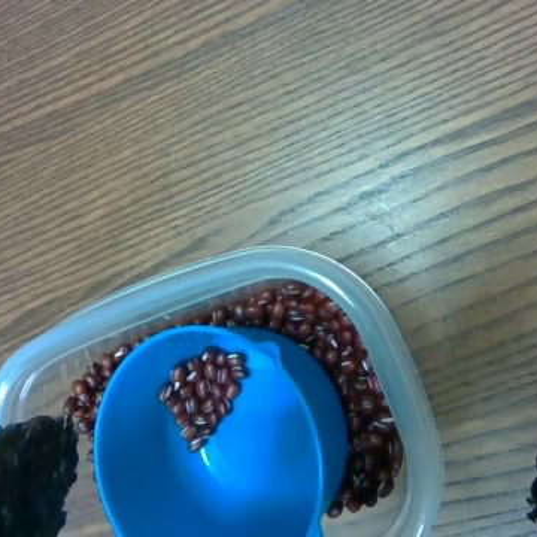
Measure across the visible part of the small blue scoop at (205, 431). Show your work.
True size ≈ 9.0 cm
Opposite edges: (94, 431), (346, 431)
Apparent size = 346 − 94 = 252 px
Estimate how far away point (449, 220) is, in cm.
21.1
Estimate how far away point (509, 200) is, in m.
0.205
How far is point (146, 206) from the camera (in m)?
0.243
